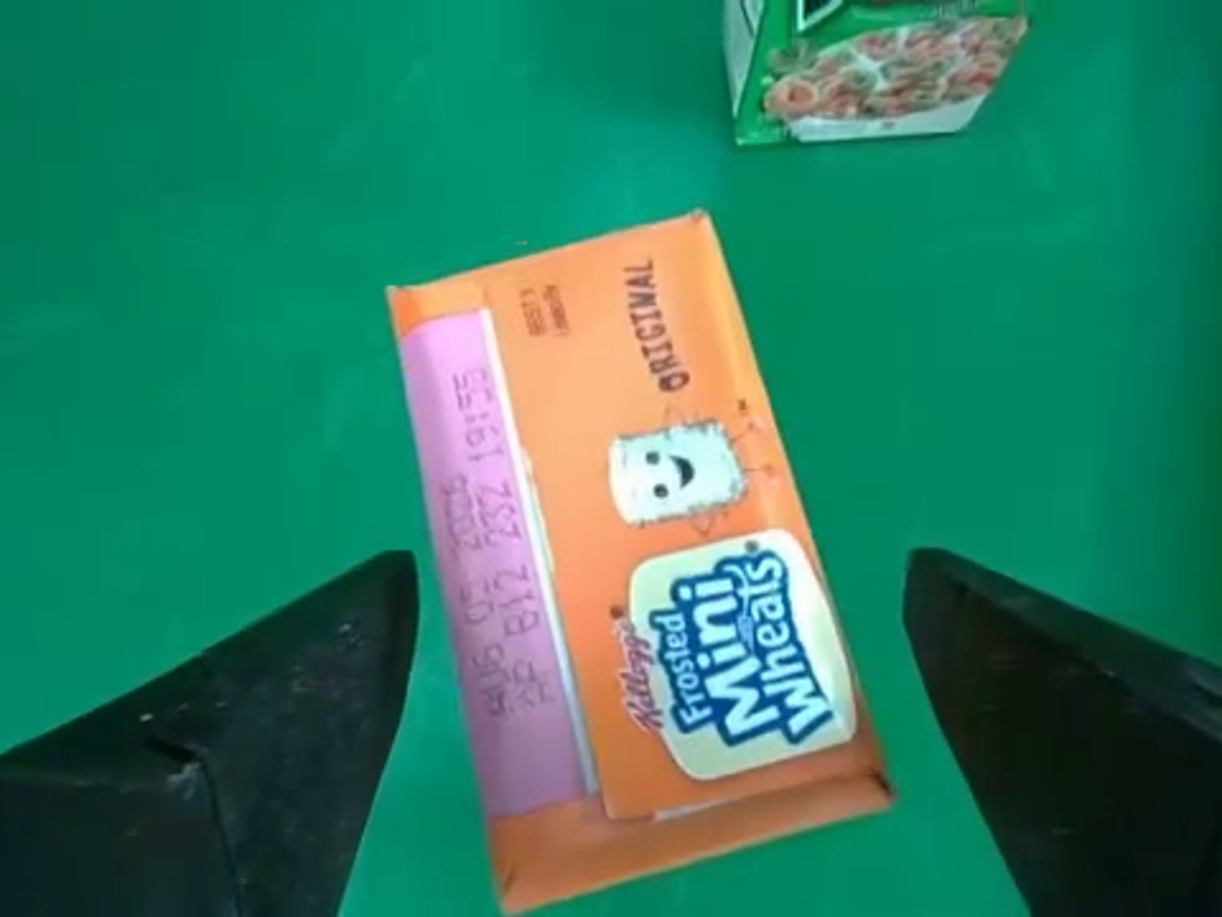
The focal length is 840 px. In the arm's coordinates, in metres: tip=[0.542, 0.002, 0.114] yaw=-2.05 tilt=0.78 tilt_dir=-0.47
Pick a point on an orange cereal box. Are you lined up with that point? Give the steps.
Orange cereal box: pixel (647, 574)
Going straight down, the gripper lands at: (681, 596)
Error right in the image ≈ -0.005 m
Error up in the image ≈ -0.004 m
Image right, in the arm's axes = (cos(yaw), sin(yaw)) = (cos(-2.05), sin(-2.05)) = (-0.461, -0.887)
Image up, in the arm's axes = (-sin(yaw), cos(yaw)) = (0.887, -0.461)
Move = error right × image right + error up × image up = -0.005 × (-0.461, -0.887) + (-0.004) × (0.887, -0.461) = (-0.001, 0.006) m
Goal = tip + move = (0.542, 0.002) + (-0.001, 0.006) = (0.541, 0.008) m
Length of the move = √((-0.001)² + 0.006²) = 0.006 m
Lined up (within 0.02 m)? 0.006 < 0.02, so yes
